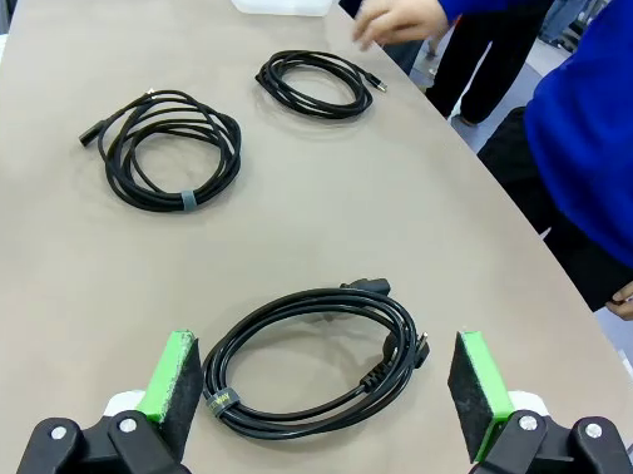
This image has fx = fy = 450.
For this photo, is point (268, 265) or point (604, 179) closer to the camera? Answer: point (268, 265)
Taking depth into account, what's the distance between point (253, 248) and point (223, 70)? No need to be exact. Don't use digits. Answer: two hundred ninety-two millimetres
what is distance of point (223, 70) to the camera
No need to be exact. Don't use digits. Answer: five hundred sixty-nine millimetres
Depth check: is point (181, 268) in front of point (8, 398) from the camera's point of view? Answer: no
